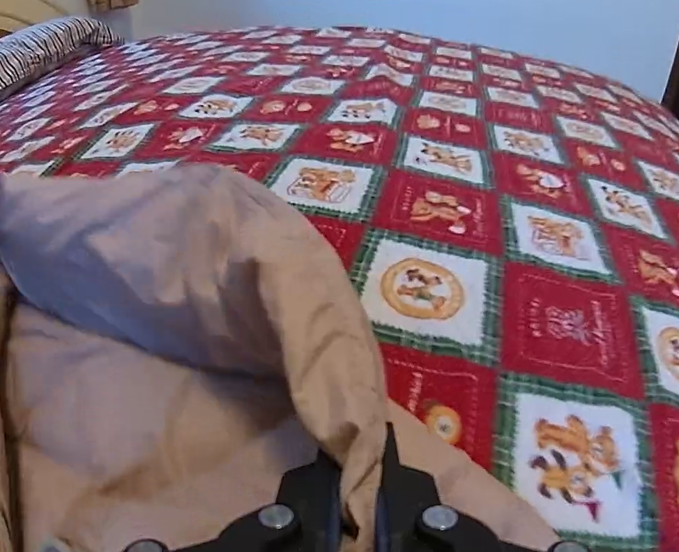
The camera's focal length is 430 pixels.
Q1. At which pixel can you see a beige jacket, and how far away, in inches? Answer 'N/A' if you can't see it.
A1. 100,407, 6.5 in

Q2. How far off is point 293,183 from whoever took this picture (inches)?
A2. 13.5 in

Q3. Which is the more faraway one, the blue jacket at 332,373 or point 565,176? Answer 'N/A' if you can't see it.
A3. N/A

